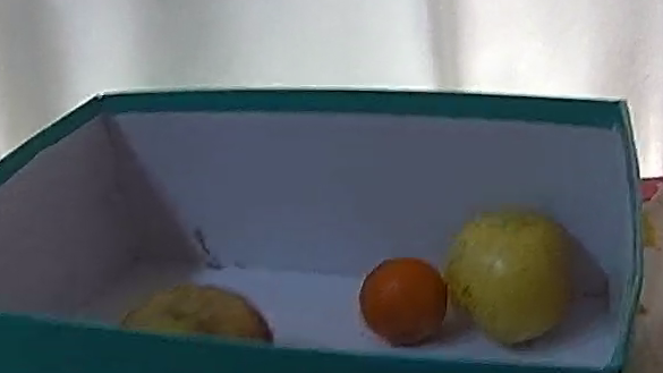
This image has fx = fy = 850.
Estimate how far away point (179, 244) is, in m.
0.493
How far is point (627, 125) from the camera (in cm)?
34.7
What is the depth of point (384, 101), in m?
0.412
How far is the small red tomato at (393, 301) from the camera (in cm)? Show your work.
Actual span ≈ 4.1 cm
Edge pixels: (359, 301), (448, 301)
Span in the image = 448 − 359 = 89 px
Distance from the camera = focal length × actual span ÷ span in the image = 850 × 4.1 ÷ 89 = 39.2 cm
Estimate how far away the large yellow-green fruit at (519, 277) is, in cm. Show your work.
Actual span ≈ 5.8 cm
Edge pixels: (445, 277), (571, 277)
Span in the image = 571 − 445 = 126 px
Distance from the camera = focal length × actual span ÷ span in the image = 850 × 5.8 ÷ 126 = 39.1 cm
